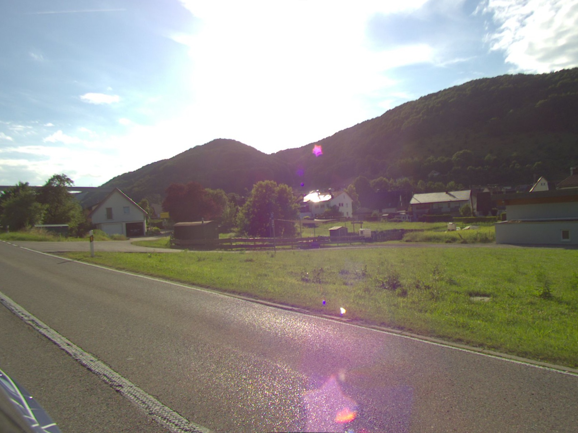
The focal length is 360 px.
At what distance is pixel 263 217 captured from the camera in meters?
54.9

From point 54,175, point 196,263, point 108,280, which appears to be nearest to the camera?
point 108,280

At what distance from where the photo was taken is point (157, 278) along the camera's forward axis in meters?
9.74

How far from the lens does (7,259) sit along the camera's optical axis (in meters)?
15.3

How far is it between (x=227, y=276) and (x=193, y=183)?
6199 centimetres

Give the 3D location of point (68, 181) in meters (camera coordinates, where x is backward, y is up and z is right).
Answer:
(-51.42, 4.75, -30.53)

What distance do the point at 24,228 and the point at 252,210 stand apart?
2899 centimetres

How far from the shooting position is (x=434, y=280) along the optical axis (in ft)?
31.6

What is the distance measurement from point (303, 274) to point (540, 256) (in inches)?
618

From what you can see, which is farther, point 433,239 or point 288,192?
point 288,192

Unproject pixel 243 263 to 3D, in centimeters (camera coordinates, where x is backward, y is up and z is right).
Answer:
(-1688, -211, -211)

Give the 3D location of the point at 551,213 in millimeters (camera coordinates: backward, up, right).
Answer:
(-32501, 261, 24456)

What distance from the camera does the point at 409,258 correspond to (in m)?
19.2

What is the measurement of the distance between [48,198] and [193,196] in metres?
24.9

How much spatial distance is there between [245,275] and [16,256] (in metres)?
11.4

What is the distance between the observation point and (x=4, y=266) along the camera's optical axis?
42.4 feet

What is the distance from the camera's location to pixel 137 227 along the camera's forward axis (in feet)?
204

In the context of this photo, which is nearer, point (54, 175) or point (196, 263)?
point (196, 263)

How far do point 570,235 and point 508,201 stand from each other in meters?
6.74

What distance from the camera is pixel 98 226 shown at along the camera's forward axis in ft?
188

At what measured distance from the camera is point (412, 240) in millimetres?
40773

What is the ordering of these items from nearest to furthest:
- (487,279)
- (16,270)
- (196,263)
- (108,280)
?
(108,280) → (487,279) → (16,270) → (196,263)

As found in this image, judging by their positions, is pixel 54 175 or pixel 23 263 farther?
pixel 54 175
